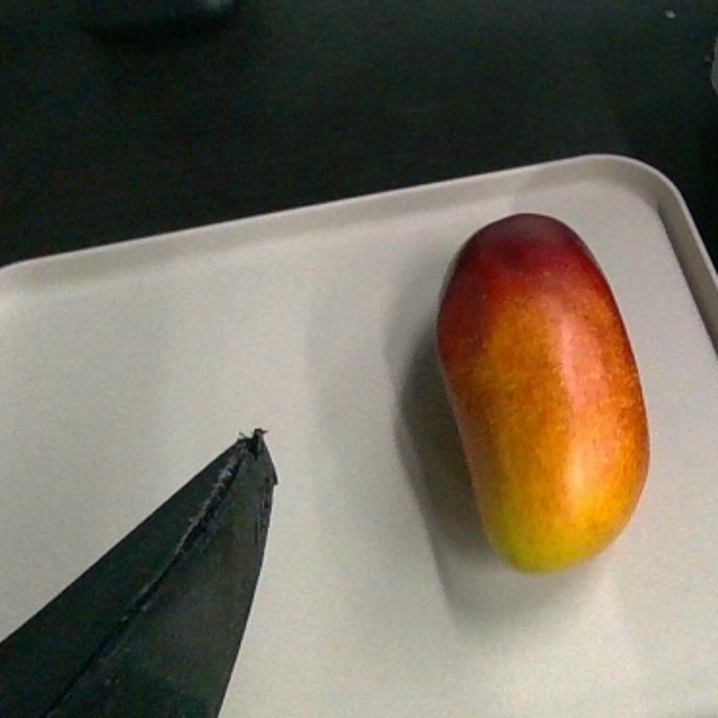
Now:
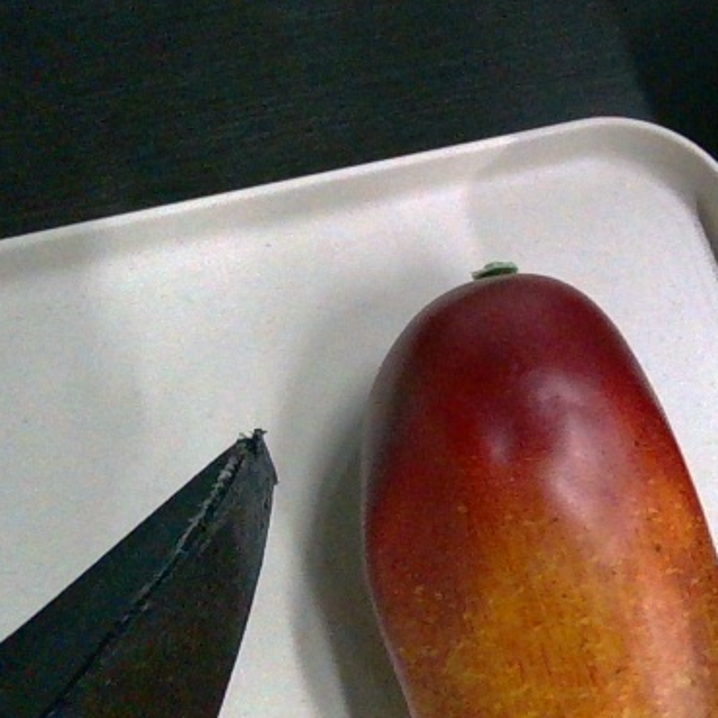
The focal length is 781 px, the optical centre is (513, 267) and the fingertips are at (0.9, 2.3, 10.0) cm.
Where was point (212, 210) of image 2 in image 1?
[354, 206]
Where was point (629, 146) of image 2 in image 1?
[616, 173]
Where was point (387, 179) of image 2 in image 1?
[462, 190]
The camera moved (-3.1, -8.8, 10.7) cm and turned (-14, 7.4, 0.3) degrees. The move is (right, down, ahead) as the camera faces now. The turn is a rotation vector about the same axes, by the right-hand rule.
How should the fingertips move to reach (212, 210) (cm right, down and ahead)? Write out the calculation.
In image 1: (354, 206)
Lens distortion: small
With the camera's turn undone = (354, 206) rotated by (14, -7.4, -0.3) degrees = (233, 1)
Disparity in y = 1 - 210 = -209 px
Pixels from centre = 1 - 267 = -266 px
Depth = (focal length × move down - pixels from centre × move ahead) / disparity = (781 × (-8.8) - (-266) × 10.7) / (-209) = (-6872.8 - (-2846.2)) / (-209) = -4026.6 / (-209) = 19.3 cm
Right of the camera = (x - centre x) × depth / focal length = (212 - 513) × 19.3 / 781 = -7.4 cm
Down from the camera = (y - centre y) × depth / focal length = (210 - 267) × 19.3 / 781 = -1.4 cm
From the fingertips = (right, down, depth) - fingertips = (-7.4, -1.4, 19.3) - (0.9, 2.3, 10.0) = (-8.3, -3.7, 9.3) cm
Between the fingers? no
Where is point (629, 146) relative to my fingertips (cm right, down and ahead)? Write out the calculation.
In image 1: (616, 173)
Lens distortion: small
With the camera's turn undone = (616, 173) rotated by (14, -7.4, -0.3) degrees = (516, -29)
Disparity in y = -29 - 146 = -175 px
Pixels from centre = -29 - 267 = -296 px
Depth = (focal length × move down - pixels from centre × move ahead) / disparity = (781 × (-8.8) - (-296) × 10.7) / (-175) = (-6872.8 - (-3167.2)) / (-175) = -3705.6 / (-175) = 21.2 cm
Right of the camera = (x - centre x) × depth / focal length = (629 - 513) × 21.2 / 781 = 3.1 cm
Down from the camera = (y - centre y) × depth / focal length = (146 - 267) × 21.2 / 781 = -3.3 cm
From the fingertips = (right, down, depth) - fingertips = (3.1, -3.3, 21.2) - (0.9, 2.3, 10.0) = (2.2, -5.6, 11.2) cm
Between the fingers? no
